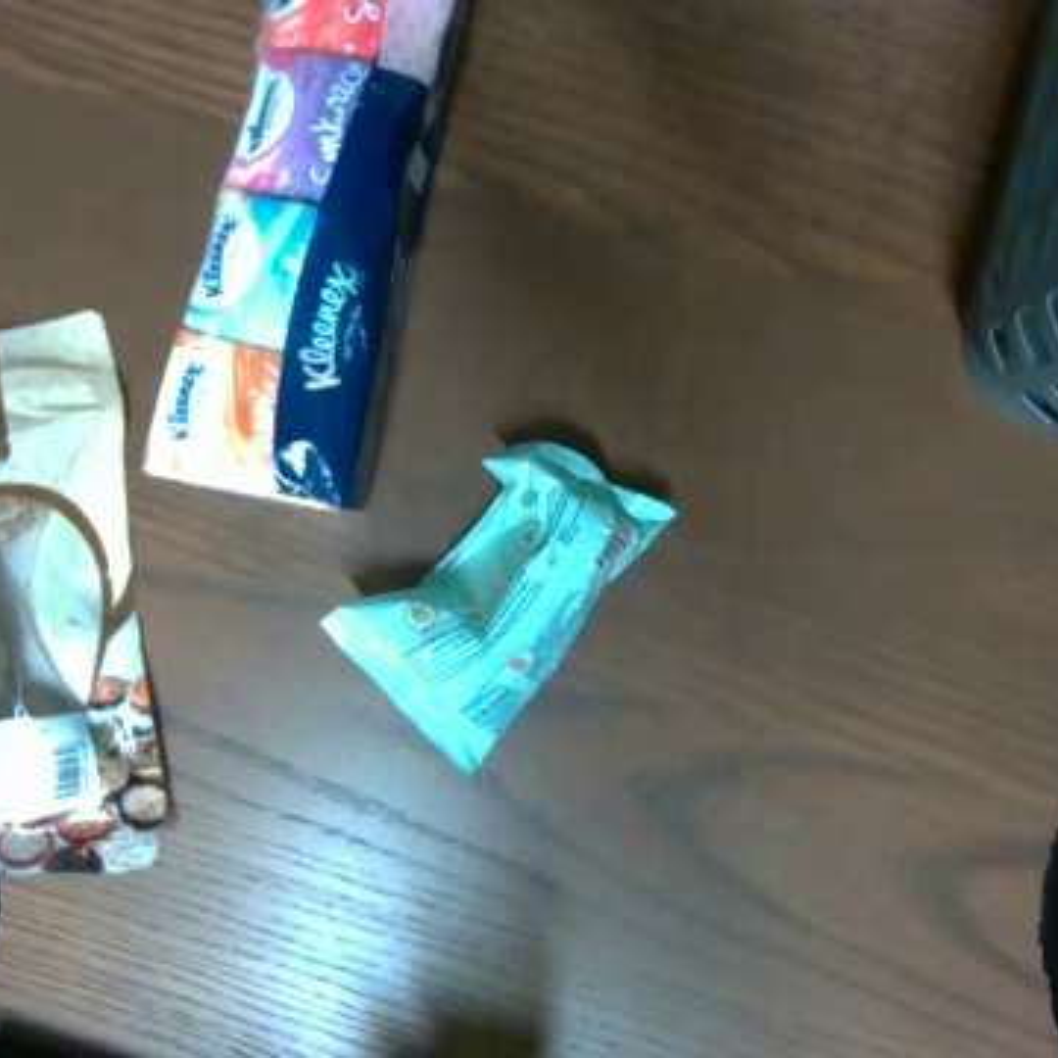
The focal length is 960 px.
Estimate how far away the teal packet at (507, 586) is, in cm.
36.1
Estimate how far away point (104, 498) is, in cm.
39.0
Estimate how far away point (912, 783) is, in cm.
37.9
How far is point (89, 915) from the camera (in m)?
0.392
